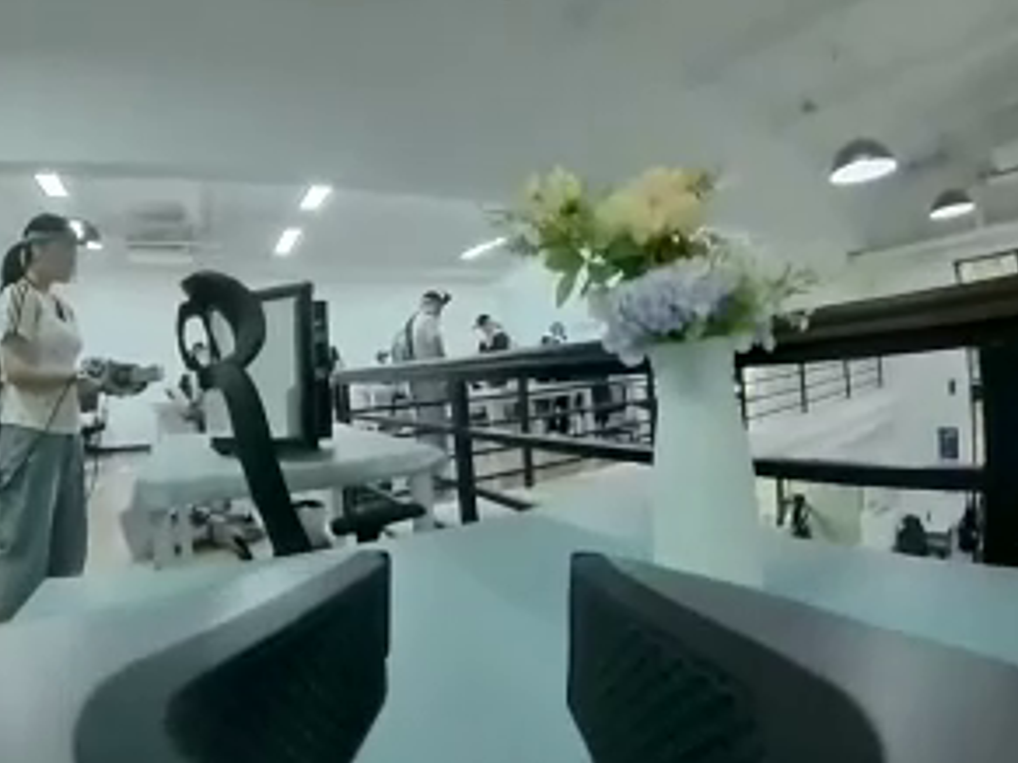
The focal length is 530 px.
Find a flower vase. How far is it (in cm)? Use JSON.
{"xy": [704, 467], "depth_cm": 40.8}
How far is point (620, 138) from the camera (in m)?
4.17
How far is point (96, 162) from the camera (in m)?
2.50
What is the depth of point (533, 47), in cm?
372.6
